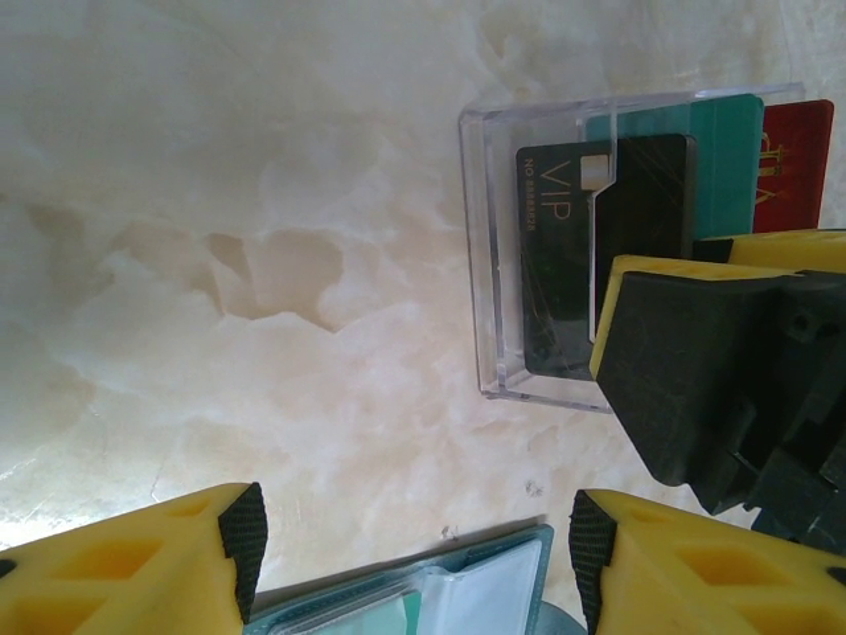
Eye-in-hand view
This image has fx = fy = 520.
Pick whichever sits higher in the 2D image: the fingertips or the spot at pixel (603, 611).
The fingertips
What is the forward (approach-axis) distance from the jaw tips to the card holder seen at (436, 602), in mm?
Roughly 61 mm
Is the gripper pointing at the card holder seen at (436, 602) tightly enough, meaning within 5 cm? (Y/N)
N
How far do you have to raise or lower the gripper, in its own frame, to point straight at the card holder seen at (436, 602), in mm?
111 mm down
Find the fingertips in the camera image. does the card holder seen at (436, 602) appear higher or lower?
Lower
